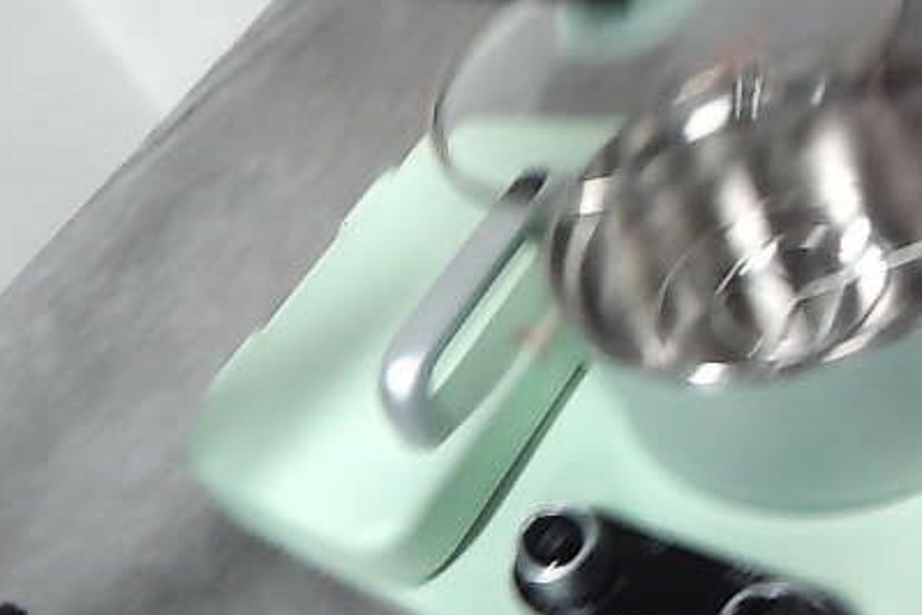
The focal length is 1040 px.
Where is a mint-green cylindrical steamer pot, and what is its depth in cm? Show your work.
Location: (789, 260)
Endpoints: (801, 80), (861, 501)
Size in pixels = sqrt((861 - 801)**2 + (501 - 80)**2) = 425 px
Physical size ~ 14.8 cm
Depth = focal length * physical size / size in pixels = 1040 * 14.8 / 425 = 36.2 cm
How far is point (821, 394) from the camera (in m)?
0.315
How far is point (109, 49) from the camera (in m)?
1.607
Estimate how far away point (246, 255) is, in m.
0.769
